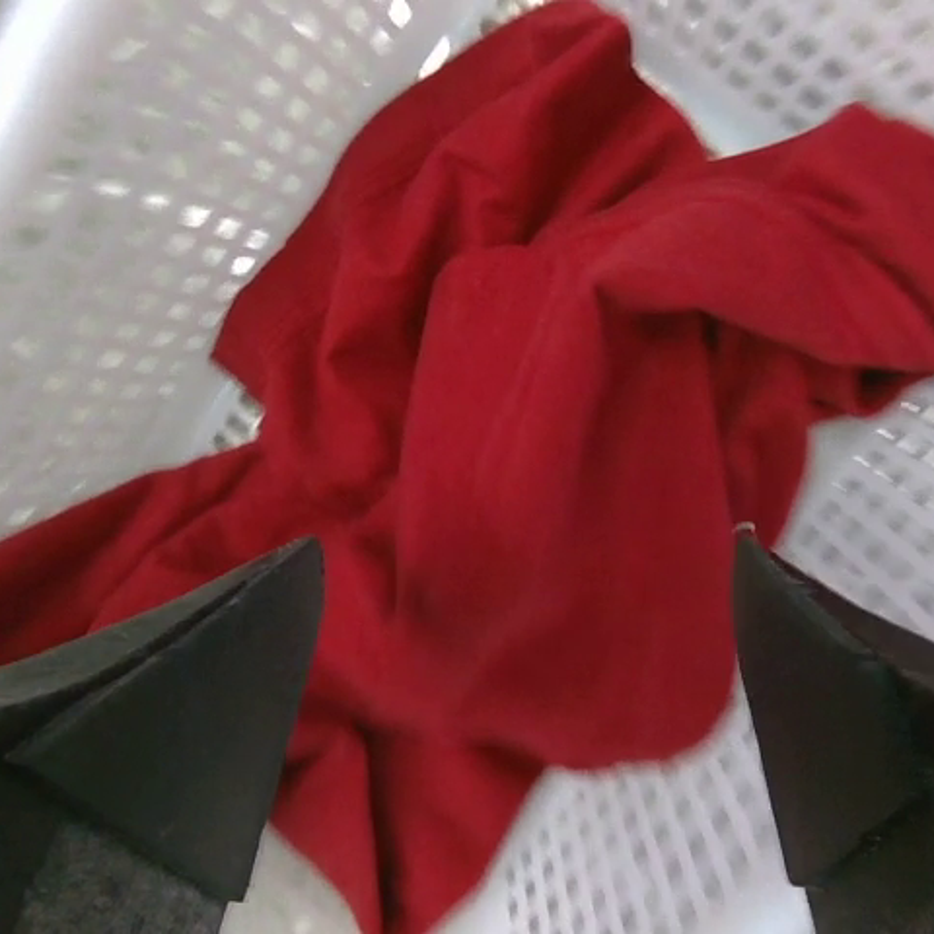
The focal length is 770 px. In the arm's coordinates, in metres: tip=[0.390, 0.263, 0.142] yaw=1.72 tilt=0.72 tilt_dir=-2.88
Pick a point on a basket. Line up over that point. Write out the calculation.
Basket: at (131, 150)
Going straight down, the gripper lands at: (549, 505)
Error right in the picture ≈ -0.108 m
Error up in the picture ≈ 0.091 m
Picture right, in the arm's axes = (cos(yaw), sin(yaw)) = (cos(1.72), sin(1.72)) = (-0.149, 0.989)
Picture up, in the arm's axes = (-sin(yaw), cos(yaw)) = (-0.989, -0.149)
Move = error right × picture right + error up × picture up = -0.108 × (-0.149, 0.989) + 0.091 × (-0.989, -0.149) = (-0.074, -0.120) m
Target = tip + move = (0.390, 0.263) + (-0.074, -0.120) = (0.316, 0.143) m
Length of the move = √((-0.074)² + (-0.120)²) = 0.141 m
Lined up before the move (within 0.02 m)? 0.141 ≥ 0.02, so no
